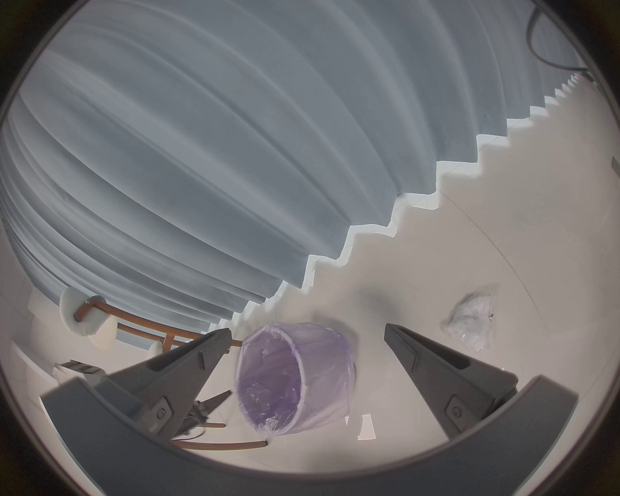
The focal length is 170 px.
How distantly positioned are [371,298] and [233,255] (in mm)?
433

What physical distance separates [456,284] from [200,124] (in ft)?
2.308

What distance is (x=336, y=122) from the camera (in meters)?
0.314

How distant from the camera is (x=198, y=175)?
1.296 ft

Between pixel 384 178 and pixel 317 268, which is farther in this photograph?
pixel 317 268

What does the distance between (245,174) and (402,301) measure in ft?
1.671

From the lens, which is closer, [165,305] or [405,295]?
[405,295]

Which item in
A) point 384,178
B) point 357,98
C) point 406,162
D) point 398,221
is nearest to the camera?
point 357,98

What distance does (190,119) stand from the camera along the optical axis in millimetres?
258

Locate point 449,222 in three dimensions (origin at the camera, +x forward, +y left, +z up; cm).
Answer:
(39.2, -40.8, 7.5)

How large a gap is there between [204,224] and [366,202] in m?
0.460

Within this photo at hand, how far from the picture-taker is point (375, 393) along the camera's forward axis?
324 millimetres

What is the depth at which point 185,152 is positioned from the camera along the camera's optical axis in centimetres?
28.9

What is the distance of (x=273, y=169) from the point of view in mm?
404

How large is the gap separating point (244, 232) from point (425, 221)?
22.49 inches

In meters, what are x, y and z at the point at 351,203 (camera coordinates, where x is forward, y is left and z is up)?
(0.488, -0.128, 0.133)

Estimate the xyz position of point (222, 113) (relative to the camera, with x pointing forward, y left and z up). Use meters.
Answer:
(0.302, 0.205, 0.318)

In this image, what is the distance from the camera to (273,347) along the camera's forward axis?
15.09 inches

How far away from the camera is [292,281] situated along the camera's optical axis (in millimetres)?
624

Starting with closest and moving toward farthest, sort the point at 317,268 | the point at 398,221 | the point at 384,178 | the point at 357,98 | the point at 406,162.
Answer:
the point at 357,98 < the point at 406,162 < the point at 384,178 < the point at 398,221 < the point at 317,268

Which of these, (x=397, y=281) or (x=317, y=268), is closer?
(x=397, y=281)

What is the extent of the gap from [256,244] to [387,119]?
510 mm

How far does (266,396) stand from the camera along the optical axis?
31.0cm
